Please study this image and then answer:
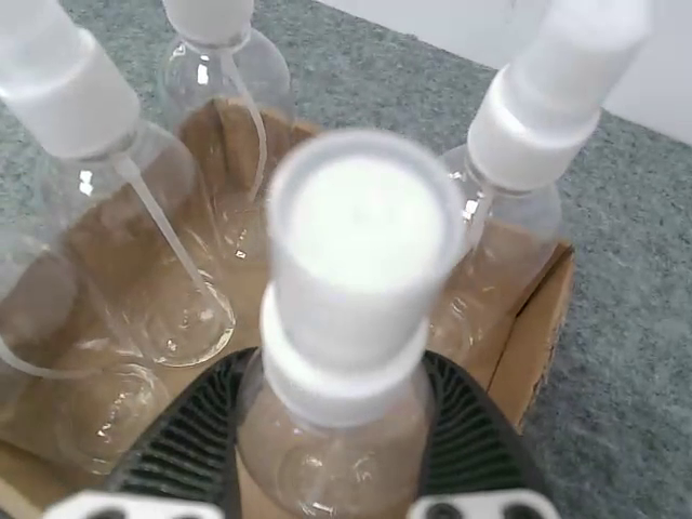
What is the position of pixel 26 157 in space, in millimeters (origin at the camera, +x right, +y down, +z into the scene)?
(-202, -63, 299)

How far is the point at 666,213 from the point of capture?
0.286m

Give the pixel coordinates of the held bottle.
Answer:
(363, 249)

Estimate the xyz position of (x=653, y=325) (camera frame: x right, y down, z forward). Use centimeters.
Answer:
(15.1, 3.3, 24.9)

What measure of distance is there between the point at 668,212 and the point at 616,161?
4.3cm

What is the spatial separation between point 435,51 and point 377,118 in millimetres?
89

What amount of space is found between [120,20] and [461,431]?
1.414 feet

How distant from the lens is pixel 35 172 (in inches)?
11.54

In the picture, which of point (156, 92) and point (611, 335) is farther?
point (156, 92)

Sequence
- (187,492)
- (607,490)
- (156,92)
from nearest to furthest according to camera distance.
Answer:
1. (187,492)
2. (607,490)
3. (156,92)

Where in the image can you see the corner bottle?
[518, 185]

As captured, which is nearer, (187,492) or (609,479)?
(187,492)

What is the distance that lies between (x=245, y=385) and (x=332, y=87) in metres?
0.296

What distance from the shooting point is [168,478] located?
0.269 ft

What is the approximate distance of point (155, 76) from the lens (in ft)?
1.183

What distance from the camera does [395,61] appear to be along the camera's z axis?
378 mm

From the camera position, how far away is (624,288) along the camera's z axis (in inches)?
10.22

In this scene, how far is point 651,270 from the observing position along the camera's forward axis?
0.267 metres

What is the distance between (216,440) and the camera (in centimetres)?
9.2
